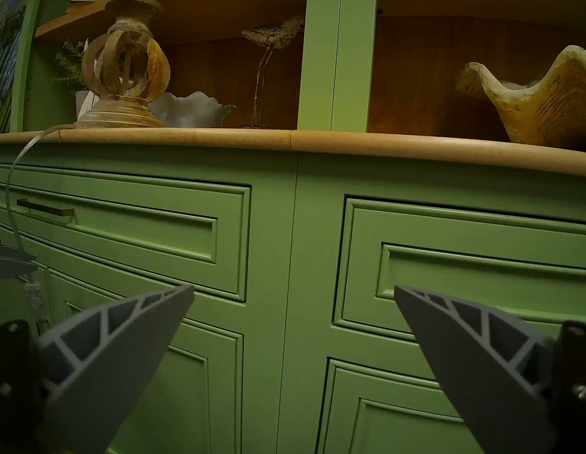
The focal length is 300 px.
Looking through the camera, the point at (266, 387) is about 0.356 m away.
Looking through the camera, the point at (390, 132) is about 0.661 m away.
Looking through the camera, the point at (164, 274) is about 0.381 m away.
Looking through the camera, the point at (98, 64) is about 0.389 m away.
